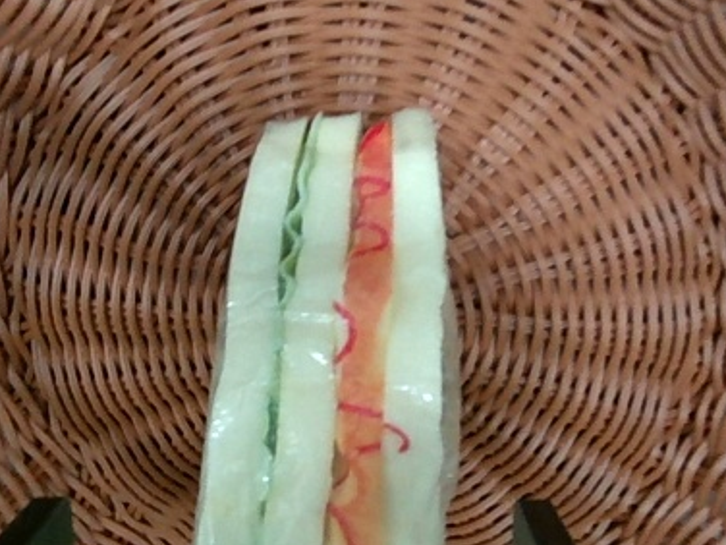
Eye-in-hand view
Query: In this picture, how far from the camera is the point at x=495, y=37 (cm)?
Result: approximately 20.6 cm
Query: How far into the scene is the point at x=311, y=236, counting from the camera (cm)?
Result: approximately 17.9 cm
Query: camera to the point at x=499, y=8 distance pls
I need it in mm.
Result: approximately 204 mm
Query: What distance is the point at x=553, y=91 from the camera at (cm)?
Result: approximately 20.7 cm
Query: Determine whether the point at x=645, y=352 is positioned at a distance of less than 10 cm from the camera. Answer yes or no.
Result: no
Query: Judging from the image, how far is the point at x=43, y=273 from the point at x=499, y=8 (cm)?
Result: approximately 15.9 cm
